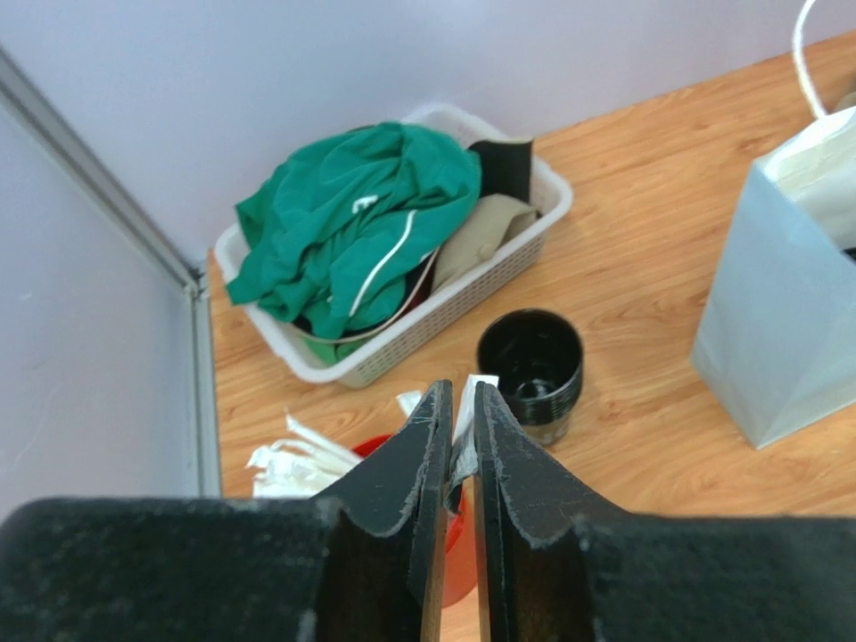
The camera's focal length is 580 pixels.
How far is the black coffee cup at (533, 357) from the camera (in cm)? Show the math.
Real size ≈ 9.8 cm
Opposite edges: (502, 316), (571, 408)
Size in the image = √((571 − 502)² + (408 − 316)²) = 115 px
Depth = focal length × real size / size in the image = 580 × 9.8 / 115 = 49.4 cm
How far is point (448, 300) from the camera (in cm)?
57.8
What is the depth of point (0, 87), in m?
0.559
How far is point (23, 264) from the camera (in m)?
0.522
